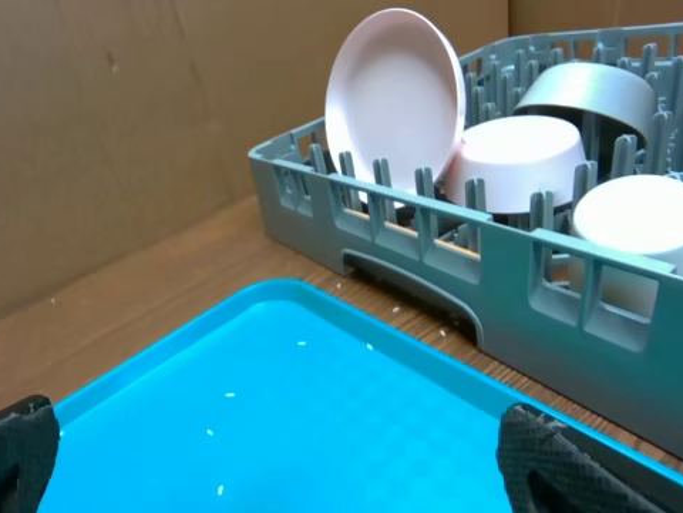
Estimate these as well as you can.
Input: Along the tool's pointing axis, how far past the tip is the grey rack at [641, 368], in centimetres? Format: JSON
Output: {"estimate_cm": 11.6}
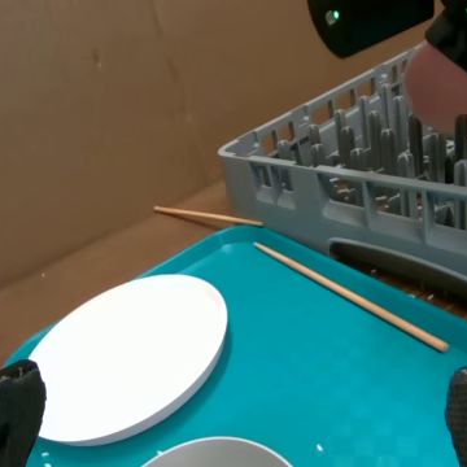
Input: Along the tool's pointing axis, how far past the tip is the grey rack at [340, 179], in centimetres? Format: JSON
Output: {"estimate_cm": 30.4}
